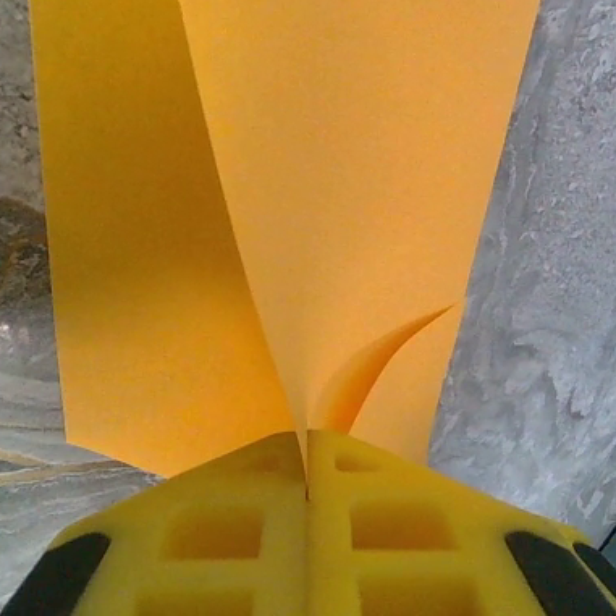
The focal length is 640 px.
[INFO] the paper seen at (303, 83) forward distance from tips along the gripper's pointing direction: 3 cm
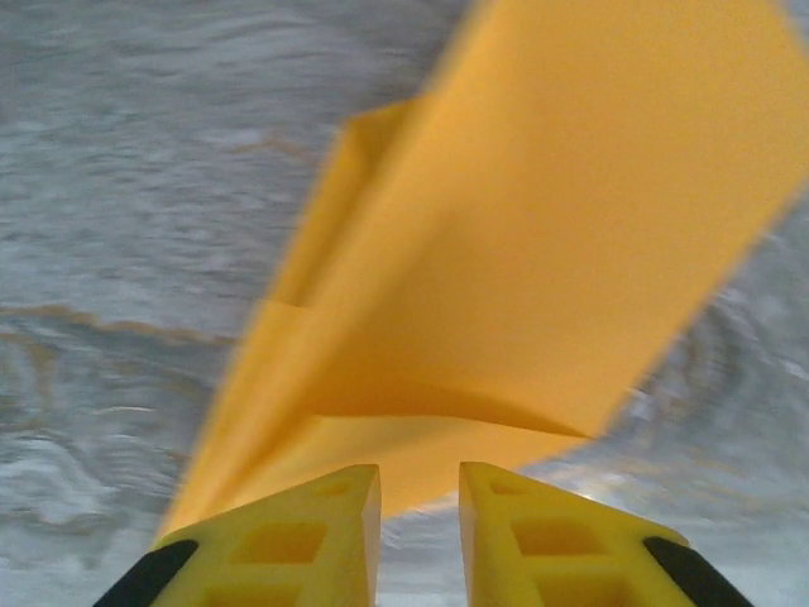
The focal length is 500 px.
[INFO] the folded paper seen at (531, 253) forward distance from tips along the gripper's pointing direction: 5 cm
